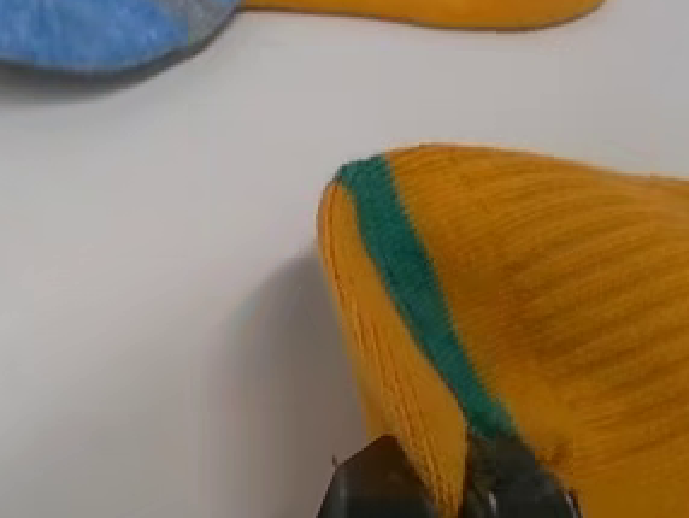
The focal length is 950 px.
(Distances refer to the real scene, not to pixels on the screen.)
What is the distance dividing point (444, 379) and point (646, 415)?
0.03m

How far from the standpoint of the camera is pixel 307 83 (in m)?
0.16

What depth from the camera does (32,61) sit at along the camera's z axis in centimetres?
13.4

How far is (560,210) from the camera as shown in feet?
0.37

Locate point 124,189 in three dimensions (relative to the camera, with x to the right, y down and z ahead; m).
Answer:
(-0.031, -0.009, 0.135)

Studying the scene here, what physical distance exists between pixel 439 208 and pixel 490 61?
0.07 metres

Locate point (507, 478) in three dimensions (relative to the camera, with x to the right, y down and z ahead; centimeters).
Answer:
(1.3, 1.8, 7.8)

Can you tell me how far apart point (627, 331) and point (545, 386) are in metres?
0.01

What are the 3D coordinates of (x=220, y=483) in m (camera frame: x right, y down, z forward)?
(-0.014, 0.026, 0.108)

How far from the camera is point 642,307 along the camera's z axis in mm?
110

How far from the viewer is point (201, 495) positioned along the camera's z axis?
107 mm

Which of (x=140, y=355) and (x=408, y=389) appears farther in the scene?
(x=140, y=355)

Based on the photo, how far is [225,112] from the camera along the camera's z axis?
0.490 feet

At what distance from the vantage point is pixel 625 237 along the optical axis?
11.3cm

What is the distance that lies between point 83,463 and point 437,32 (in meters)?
0.10

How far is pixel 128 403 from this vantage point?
0.371 feet

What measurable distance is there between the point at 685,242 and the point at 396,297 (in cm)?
3.7

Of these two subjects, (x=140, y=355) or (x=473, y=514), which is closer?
(x=473, y=514)

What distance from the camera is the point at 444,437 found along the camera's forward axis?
0.09 m
